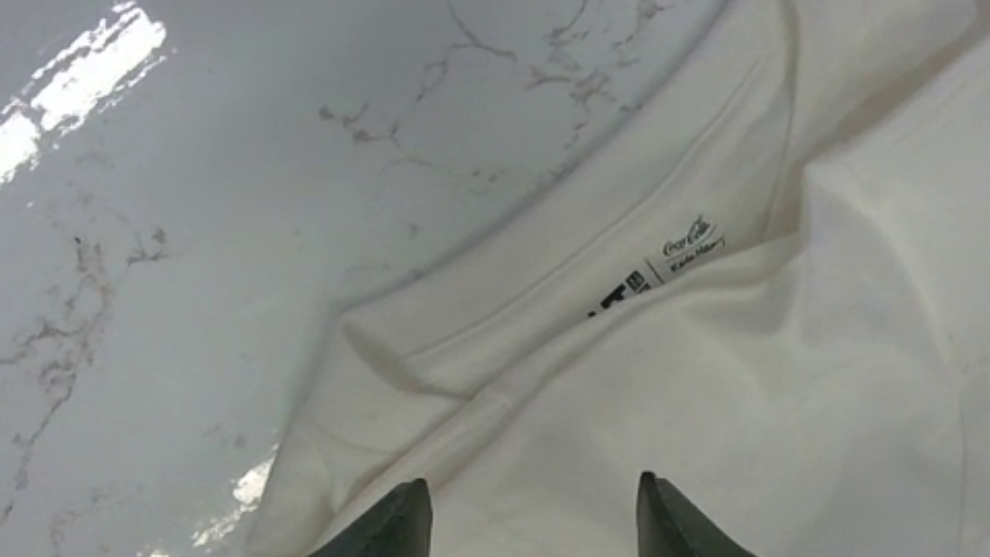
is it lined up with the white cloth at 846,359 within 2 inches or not Nope
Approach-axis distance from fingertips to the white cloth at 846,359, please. ~3.5 inches
